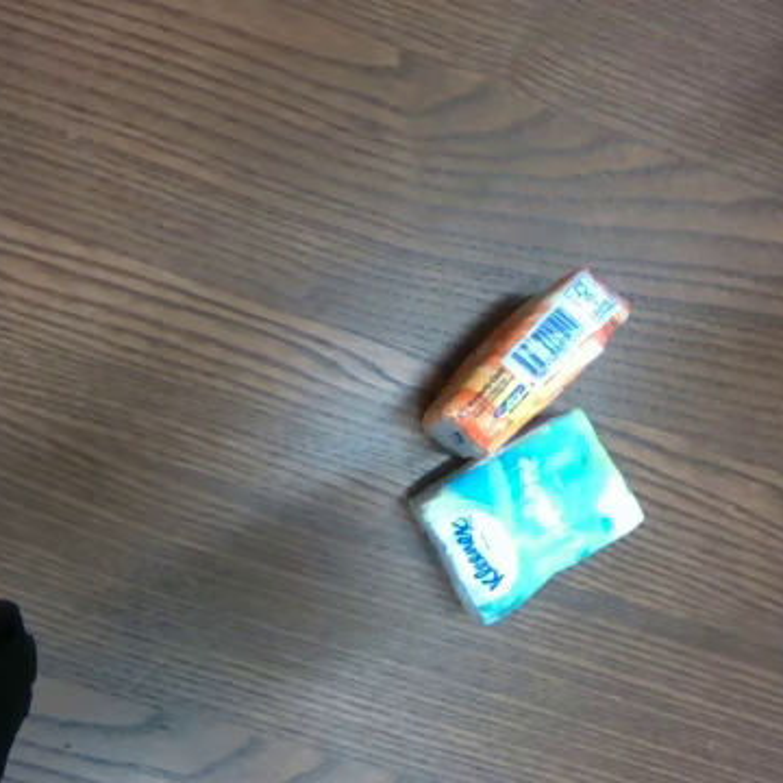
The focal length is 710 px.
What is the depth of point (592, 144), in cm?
30.8
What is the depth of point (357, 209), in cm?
29.3
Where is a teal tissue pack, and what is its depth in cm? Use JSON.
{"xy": [533, 507], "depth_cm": 26.3}
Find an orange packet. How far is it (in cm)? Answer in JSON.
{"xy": [525, 366], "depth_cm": 24.5}
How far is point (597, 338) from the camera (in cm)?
24.8
